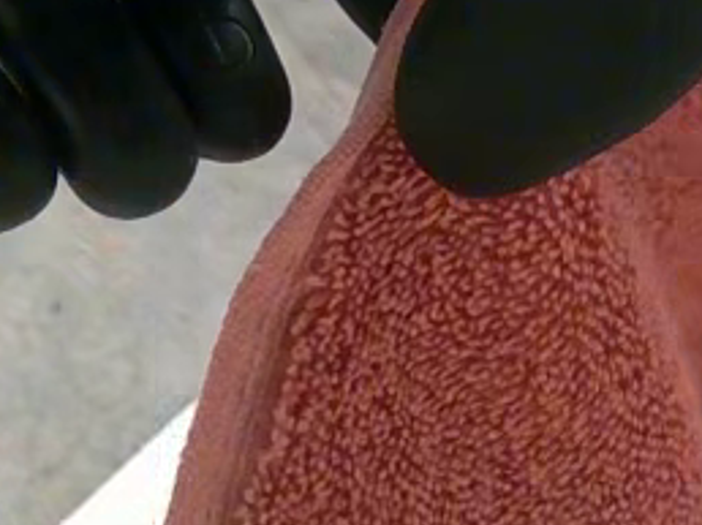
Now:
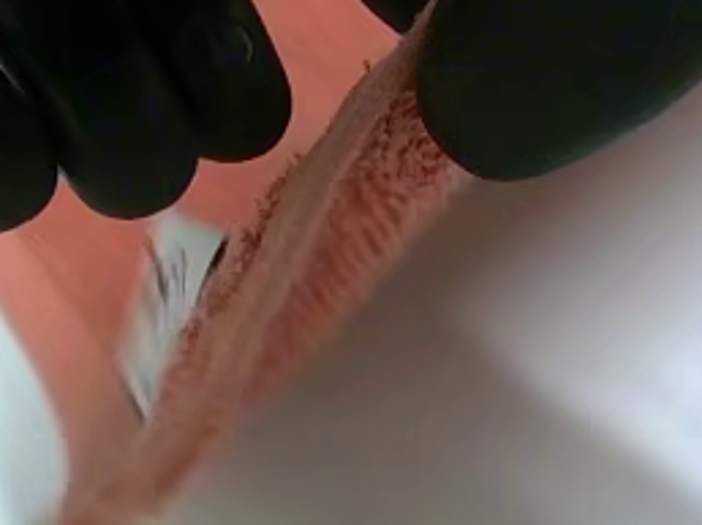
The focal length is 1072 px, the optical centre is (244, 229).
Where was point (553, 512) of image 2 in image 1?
out of view
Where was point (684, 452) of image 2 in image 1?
out of view
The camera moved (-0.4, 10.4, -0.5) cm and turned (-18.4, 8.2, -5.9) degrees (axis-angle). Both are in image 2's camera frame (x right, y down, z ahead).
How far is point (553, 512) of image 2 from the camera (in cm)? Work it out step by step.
Same point in image 1: out of view, so can't triangulate
Estimated depth ≈ 22.2 cm
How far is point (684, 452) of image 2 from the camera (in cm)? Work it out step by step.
Same point in image 1: out of view, so can't triangulate
Estimated depth ≈ 21.9 cm
